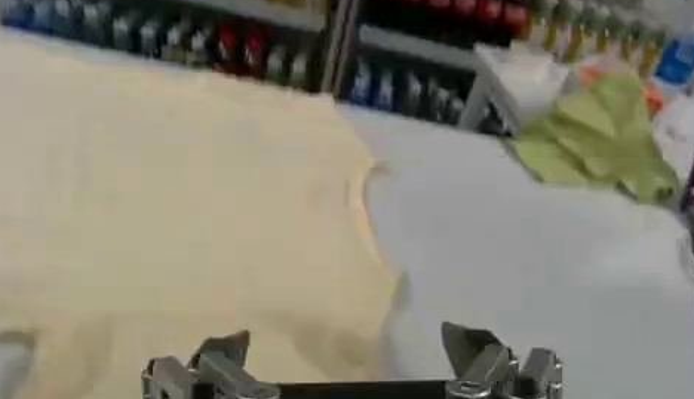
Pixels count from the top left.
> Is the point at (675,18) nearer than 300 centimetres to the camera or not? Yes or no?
yes
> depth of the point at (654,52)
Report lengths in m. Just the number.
1.422
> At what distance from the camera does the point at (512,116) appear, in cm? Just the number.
100.2
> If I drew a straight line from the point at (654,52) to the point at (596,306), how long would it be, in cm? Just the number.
126.0
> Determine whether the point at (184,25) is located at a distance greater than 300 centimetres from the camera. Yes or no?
no
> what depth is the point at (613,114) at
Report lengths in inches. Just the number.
30.5
